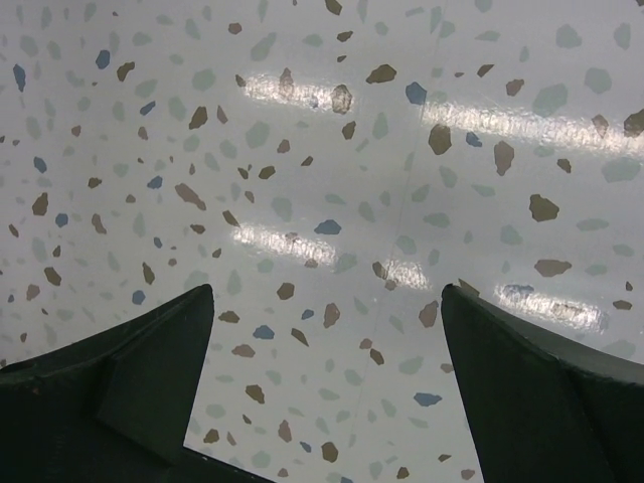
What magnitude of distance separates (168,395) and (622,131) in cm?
26.8

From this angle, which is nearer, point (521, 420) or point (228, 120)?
point (521, 420)

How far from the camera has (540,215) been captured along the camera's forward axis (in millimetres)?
248

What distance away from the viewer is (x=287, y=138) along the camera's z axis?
0.28 metres

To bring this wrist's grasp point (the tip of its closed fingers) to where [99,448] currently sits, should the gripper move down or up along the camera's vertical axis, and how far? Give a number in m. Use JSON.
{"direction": "down", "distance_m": 0.021}

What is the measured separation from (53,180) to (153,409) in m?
0.33

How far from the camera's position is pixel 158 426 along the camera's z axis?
10.2 centimetres

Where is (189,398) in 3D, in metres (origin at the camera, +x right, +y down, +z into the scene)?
(-0.044, 0.048, 0.124)

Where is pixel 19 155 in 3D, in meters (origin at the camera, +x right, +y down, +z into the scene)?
(-0.278, -0.083, 0.351)

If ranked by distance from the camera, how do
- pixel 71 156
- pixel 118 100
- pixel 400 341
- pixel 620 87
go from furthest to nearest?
pixel 71 156, pixel 118 100, pixel 400 341, pixel 620 87

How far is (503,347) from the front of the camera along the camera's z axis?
9.6 centimetres

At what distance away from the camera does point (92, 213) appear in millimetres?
342

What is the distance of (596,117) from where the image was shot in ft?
0.75

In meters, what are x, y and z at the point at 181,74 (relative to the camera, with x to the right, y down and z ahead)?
(-0.111, -0.129, 0.294)

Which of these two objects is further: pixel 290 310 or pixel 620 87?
pixel 290 310

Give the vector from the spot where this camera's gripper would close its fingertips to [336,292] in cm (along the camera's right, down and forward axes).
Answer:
(0.6, 1.5, 14.6)

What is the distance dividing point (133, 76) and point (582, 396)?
34.7 centimetres

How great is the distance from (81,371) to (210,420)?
0.32 metres

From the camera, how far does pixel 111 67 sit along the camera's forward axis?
1.012ft

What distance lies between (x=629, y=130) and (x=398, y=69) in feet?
0.46

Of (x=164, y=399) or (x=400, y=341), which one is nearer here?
(x=164, y=399)

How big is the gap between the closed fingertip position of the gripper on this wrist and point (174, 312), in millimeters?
56

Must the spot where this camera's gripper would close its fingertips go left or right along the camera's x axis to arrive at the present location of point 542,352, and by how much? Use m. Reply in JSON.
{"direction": "right", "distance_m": 0.046}

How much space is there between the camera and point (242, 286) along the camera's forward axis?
1.036ft

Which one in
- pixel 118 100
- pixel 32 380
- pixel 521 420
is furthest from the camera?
pixel 118 100

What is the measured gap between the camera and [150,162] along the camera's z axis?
31.6 cm

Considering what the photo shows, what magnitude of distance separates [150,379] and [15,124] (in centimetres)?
36.8
